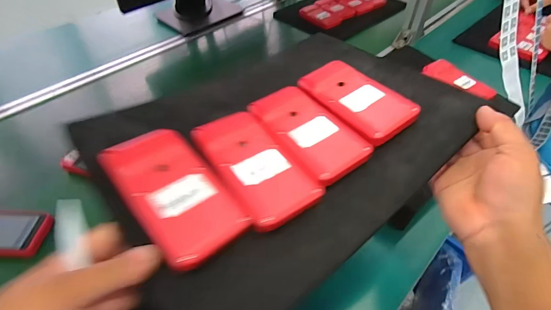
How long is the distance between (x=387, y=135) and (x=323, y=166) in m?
0.071

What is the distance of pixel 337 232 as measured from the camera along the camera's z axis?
0.794 feet

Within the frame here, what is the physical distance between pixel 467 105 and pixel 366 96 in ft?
0.323

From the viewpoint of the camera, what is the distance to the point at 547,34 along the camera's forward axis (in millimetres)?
725

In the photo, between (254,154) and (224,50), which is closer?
(254,154)

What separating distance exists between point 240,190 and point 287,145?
0.207 ft

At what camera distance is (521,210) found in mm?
238

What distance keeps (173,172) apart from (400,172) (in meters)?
0.197

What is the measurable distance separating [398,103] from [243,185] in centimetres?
17.5

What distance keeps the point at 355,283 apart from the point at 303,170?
20.4 centimetres

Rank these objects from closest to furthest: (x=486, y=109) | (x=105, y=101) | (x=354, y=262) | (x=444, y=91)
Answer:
(x=486, y=109)
(x=444, y=91)
(x=354, y=262)
(x=105, y=101)

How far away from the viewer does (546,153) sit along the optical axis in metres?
0.762

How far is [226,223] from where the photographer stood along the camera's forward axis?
0.230m

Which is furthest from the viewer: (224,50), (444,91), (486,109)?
(224,50)

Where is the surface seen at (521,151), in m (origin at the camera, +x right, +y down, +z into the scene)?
(0.198, -0.003, 0.244)

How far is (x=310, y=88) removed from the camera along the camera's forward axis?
0.334 meters

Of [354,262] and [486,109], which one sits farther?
[354,262]

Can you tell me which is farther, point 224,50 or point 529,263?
point 224,50

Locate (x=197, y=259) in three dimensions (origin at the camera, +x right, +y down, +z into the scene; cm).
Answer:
(-5.4, 7.2, 21.1)

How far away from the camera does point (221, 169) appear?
260mm

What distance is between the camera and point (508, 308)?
0.240 m

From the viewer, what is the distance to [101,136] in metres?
0.283

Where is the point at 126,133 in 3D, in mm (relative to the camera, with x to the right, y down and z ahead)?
(-146, -21, 299)
